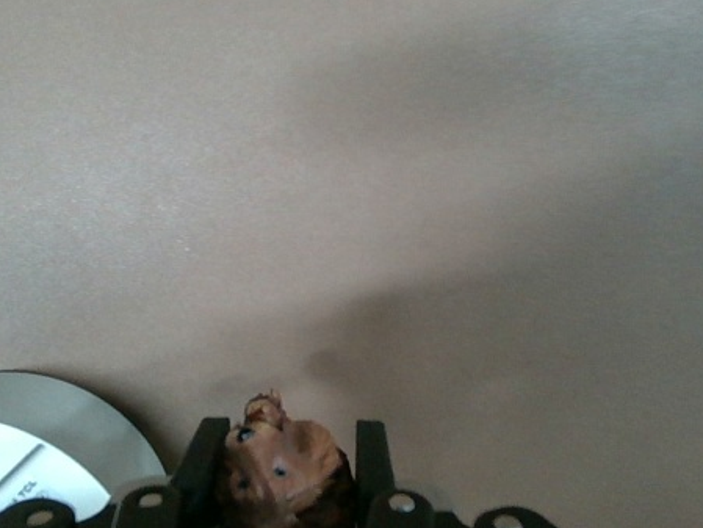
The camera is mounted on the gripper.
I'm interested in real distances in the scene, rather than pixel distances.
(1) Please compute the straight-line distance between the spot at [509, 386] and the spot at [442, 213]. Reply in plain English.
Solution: In the real scene, the spot at [509, 386] and the spot at [442, 213] are separated by 6.7 centimeters, point to point.
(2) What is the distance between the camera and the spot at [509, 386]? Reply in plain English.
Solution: From where the picture was taken, the spot at [509, 386] is about 22.1 centimeters away.
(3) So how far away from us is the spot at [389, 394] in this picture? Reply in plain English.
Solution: The spot at [389, 394] lies at roughly 22.0 centimeters from the camera.
